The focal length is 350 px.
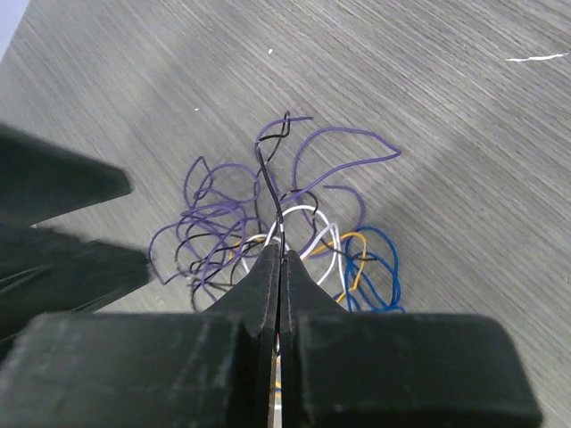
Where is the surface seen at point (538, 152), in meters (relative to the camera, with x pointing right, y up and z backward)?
(0.128, 0.031, -0.176)

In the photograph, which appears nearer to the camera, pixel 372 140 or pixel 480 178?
pixel 480 178

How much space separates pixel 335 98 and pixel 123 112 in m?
0.195

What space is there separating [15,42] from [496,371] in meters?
0.515

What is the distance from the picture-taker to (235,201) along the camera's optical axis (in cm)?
25.5

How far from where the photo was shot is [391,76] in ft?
0.683

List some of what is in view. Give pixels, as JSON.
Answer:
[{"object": "black cable", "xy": [270, 185]}]

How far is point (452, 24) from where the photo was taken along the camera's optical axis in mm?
194

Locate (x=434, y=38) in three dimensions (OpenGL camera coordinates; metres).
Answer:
(0.085, 0.100, -0.198)

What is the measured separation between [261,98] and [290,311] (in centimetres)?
19.6

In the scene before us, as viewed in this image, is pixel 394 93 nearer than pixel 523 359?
No

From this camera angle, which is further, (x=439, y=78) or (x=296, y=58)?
(x=296, y=58)

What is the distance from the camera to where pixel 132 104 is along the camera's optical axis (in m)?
0.302

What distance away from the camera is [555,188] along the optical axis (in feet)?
0.568

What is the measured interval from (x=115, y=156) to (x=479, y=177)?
0.287 m

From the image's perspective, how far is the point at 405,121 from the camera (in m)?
0.204

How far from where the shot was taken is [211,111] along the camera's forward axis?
0.266 metres

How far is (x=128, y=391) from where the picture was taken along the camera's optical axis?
3.0cm
